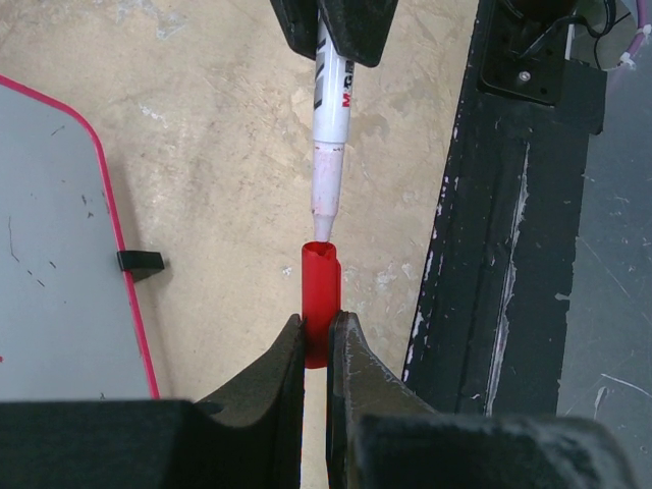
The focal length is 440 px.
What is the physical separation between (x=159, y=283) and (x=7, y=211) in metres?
0.103

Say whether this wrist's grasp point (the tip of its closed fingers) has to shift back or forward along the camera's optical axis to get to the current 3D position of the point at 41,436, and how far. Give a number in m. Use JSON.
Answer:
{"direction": "back", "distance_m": 0.115}

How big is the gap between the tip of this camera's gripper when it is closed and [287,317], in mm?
165

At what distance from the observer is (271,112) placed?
34.8 centimetres

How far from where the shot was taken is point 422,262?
32.4 cm

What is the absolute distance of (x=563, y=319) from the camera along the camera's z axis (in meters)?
0.311

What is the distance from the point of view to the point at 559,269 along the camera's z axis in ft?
1.053

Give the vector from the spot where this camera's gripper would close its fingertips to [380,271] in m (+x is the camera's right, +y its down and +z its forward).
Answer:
(0.040, -0.006, 0.172)

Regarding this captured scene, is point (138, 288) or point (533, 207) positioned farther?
point (533, 207)

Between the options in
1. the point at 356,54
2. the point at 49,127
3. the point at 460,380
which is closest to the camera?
the point at 356,54

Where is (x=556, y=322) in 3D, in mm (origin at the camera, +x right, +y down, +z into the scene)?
(170, 57, 311)

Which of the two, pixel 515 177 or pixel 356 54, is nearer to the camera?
pixel 356 54

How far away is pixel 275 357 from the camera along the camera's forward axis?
10.2 centimetres

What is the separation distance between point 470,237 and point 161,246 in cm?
22.6

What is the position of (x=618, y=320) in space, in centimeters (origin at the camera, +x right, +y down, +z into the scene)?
(22.0, 5.7, 31.4)

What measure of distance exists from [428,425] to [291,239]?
29.3cm

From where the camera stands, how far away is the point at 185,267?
313 mm

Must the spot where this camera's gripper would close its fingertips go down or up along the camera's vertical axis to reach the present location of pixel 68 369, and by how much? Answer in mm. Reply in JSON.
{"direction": "down", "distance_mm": 37}

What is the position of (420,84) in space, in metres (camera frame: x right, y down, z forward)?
(0.079, -0.134, 0.363)

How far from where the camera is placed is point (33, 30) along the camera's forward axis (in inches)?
13.95

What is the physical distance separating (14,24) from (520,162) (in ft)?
1.355

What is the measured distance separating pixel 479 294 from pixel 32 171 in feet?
0.962

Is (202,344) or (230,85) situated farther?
(230,85)

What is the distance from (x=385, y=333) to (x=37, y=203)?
0.226 m

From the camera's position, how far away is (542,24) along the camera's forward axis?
0.359m

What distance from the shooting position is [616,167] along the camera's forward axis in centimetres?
34.5

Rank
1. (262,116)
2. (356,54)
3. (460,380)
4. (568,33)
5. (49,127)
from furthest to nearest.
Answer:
(568,33), (262,116), (460,380), (49,127), (356,54)
